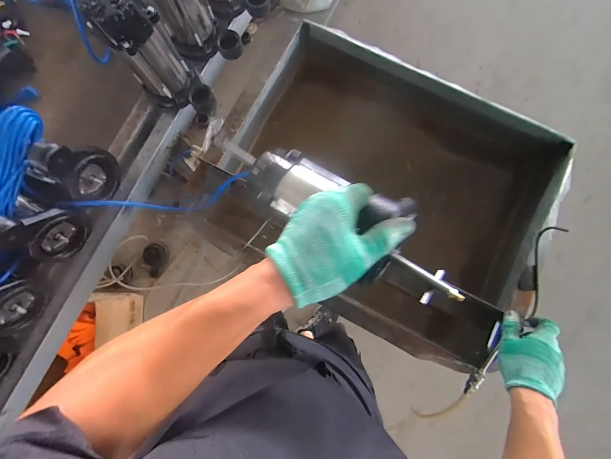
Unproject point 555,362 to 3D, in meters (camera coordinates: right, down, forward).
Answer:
(0.389, 0.207, 0.433)

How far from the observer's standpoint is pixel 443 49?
1535 millimetres

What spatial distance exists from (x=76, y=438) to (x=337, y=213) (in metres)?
0.256

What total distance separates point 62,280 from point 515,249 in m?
1.003

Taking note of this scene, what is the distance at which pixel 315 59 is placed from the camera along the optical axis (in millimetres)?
730

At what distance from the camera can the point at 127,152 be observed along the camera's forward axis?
637 millimetres

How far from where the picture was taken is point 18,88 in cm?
64.6

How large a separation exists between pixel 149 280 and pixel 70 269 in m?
0.853

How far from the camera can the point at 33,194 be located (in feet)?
1.870

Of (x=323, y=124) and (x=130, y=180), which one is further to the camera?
(x=323, y=124)

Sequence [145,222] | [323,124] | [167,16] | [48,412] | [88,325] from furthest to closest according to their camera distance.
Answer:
[145,222]
[88,325]
[323,124]
[167,16]
[48,412]

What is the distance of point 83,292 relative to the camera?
2.072 ft

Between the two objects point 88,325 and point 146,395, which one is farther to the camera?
point 88,325

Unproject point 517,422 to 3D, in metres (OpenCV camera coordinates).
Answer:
(0.298, 0.270, 0.389)

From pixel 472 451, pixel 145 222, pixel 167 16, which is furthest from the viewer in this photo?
pixel 145 222

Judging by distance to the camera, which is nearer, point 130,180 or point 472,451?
point 130,180

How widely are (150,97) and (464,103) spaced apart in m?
0.748

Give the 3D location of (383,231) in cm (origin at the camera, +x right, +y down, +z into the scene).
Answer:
(6.9, 0.2, 24.5)

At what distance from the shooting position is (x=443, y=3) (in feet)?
5.358

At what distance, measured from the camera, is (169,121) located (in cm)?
65.0

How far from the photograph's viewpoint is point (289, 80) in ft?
2.494

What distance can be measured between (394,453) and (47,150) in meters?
0.678

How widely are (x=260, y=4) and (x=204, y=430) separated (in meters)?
0.809
